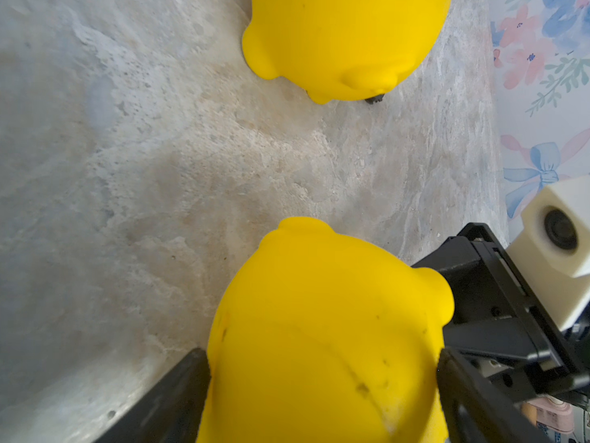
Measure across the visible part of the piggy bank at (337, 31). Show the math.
Actual size ≈ 9.9 cm
Edge pixels: (245, 31), (439, 31)
Apparent size = 439 - 245 = 194 px
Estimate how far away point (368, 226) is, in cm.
23.5
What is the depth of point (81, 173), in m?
0.105
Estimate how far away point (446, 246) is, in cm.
17.8
